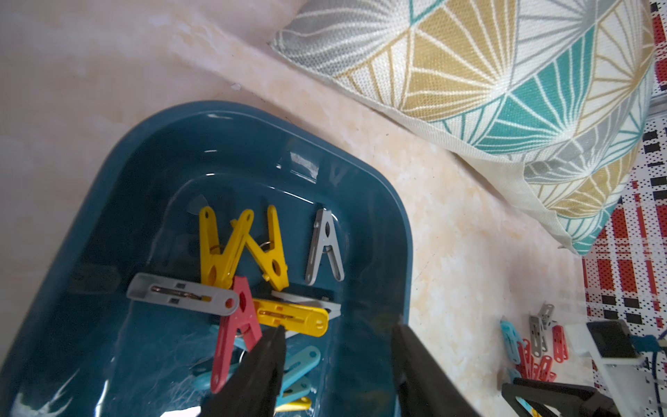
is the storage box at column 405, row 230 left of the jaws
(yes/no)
no

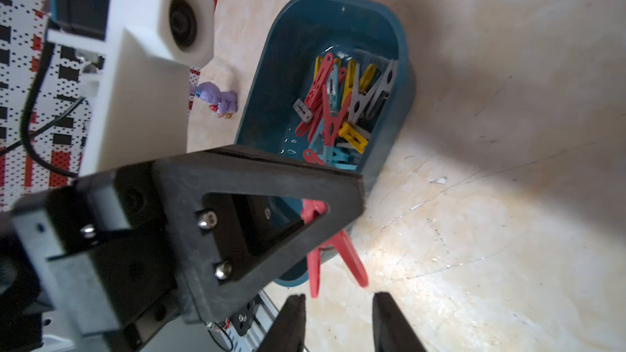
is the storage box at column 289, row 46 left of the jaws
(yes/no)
yes

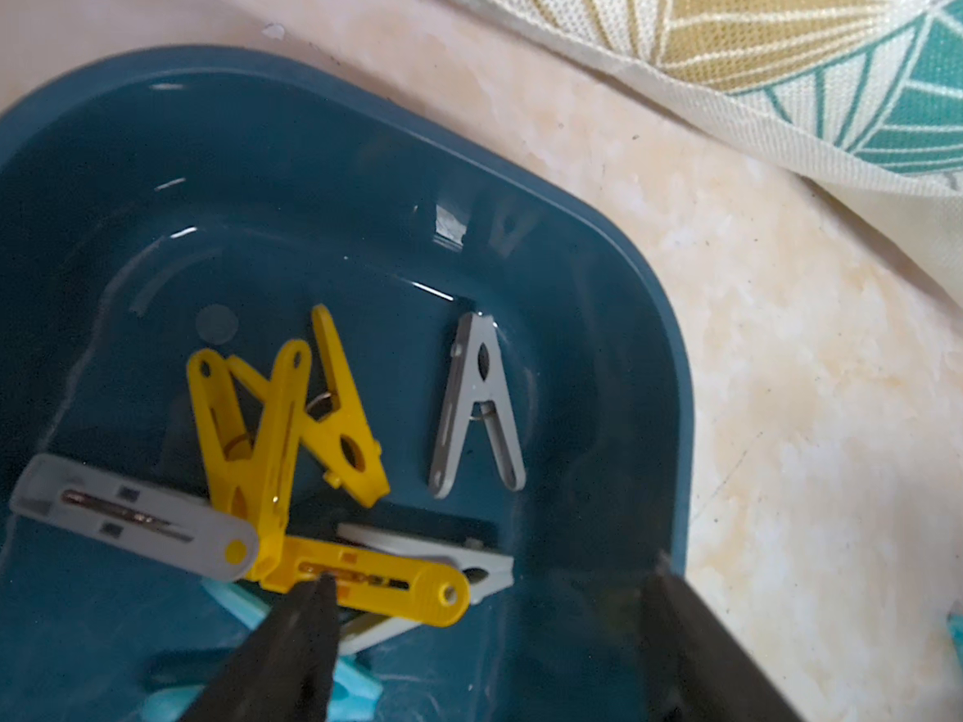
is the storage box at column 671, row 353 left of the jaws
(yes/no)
no

